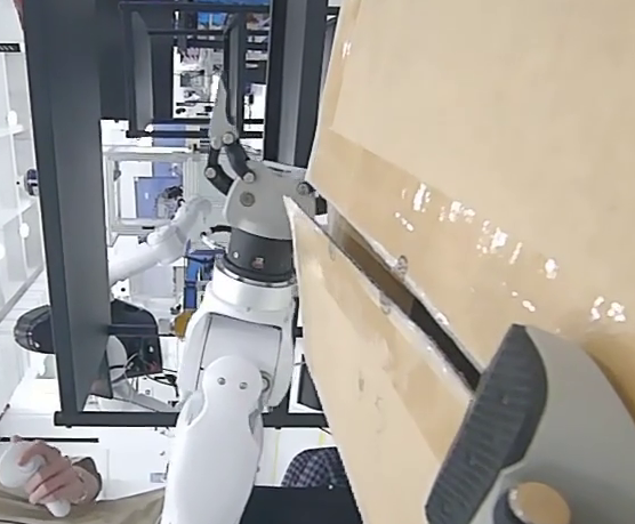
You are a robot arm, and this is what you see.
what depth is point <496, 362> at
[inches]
3.9 inches.

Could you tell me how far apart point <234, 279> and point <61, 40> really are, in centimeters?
43.4 centimeters.

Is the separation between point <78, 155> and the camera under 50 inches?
Yes.

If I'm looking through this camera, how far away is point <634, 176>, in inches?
3.9 inches.

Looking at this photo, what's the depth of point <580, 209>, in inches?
4.4 inches.

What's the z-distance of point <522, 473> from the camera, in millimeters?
79 millimeters.

